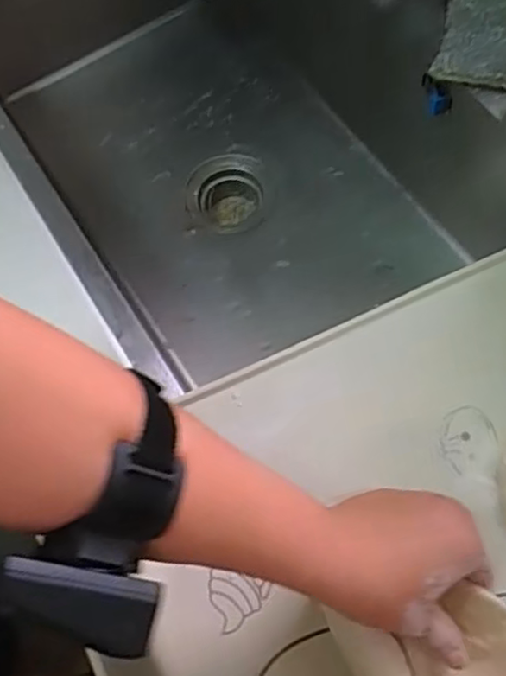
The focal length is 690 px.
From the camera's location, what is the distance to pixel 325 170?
2.639 ft

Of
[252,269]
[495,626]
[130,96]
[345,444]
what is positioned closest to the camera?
[495,626]

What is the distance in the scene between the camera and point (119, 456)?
0.286 meters

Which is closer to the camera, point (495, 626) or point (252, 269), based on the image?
point (495, 626)

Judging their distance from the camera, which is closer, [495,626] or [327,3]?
[495,626]

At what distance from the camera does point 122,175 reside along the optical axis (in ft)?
2.673

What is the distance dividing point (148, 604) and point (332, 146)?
2.086 ft

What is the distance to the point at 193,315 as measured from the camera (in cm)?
76.2

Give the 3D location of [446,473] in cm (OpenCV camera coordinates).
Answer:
(13.6, 9.5, 48.4)

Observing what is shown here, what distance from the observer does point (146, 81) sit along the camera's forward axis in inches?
34.39

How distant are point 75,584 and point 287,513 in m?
0.101

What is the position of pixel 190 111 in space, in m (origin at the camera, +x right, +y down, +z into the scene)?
(-0.078, -0.283, 0.847)

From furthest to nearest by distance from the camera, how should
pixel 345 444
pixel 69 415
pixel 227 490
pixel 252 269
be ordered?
pixel 252 269
pixel 345 444
pixel 227 490
pixel 69 415

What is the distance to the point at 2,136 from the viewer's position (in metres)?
0.621

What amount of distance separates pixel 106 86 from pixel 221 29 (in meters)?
0.165

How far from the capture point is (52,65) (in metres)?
0.859

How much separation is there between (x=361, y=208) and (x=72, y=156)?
1.152 ft

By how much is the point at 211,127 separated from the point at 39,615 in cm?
66.9

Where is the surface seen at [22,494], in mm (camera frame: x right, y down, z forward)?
(-93, 63, 279)

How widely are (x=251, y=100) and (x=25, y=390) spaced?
67.1cm

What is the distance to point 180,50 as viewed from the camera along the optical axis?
2.881 ft

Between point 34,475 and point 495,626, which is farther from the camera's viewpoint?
point 495,626

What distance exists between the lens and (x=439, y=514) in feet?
1.298
